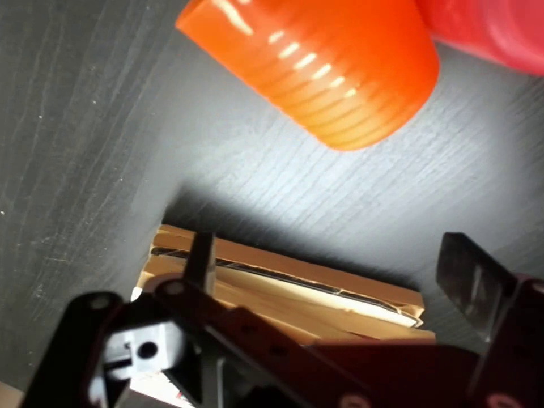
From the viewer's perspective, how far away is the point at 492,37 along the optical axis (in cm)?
12.0

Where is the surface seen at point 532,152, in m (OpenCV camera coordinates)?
(0.135, -0.027, 0.224)

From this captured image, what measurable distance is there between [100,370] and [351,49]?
116 millimetres

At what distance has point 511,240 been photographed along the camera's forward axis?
25.5cm

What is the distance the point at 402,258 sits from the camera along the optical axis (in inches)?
10.59

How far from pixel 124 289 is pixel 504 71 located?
27.5 centimetres

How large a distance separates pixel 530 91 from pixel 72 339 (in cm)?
22.2

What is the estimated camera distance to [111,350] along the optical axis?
0.095 metres

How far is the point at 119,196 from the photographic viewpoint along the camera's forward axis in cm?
26.2

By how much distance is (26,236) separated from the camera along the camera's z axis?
0.287m

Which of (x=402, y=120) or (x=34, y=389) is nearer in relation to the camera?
(x=34, y=389)

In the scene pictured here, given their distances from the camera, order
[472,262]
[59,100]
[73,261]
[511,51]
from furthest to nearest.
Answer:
[73,261] → [59,100] → [472,262] → [511,51]

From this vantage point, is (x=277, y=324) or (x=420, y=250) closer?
(x=277, y=324)

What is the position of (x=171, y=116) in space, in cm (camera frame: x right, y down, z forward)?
(-5.6, -4.9, 22.9)

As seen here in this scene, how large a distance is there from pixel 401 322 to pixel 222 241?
0.405ft

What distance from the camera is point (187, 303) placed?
0.107 meters

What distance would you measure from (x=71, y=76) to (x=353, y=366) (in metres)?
0.209

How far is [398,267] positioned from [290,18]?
0.191 meters

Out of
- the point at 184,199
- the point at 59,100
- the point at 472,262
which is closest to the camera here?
the point at 472,262

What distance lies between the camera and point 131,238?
28.0cm

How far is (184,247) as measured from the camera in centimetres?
25.4

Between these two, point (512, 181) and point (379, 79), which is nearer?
point (379, 79)

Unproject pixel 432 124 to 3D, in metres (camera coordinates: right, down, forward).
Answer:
(0.083, -0.041, 0.220)
